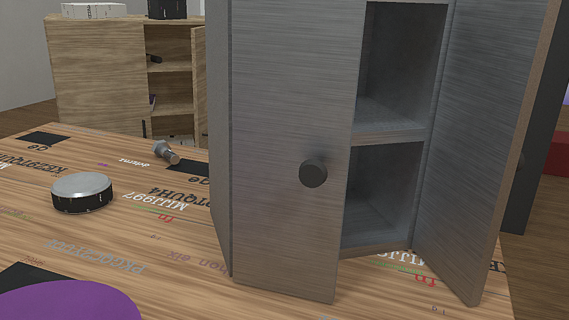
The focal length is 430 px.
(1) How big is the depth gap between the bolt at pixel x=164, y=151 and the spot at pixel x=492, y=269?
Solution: 264 millimetres
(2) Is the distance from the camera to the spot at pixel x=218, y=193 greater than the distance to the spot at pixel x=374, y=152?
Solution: nope
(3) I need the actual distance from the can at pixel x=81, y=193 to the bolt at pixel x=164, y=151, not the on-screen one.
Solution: 215 millimetres
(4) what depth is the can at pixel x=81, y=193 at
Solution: 629 millimetres
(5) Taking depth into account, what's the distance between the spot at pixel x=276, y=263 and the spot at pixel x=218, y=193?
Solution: 133 millimetres
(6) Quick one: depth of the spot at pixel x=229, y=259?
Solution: 514 millimetres
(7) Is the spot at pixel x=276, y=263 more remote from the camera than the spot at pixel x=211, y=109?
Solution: nope
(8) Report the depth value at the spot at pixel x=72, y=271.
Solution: 518 millimetres
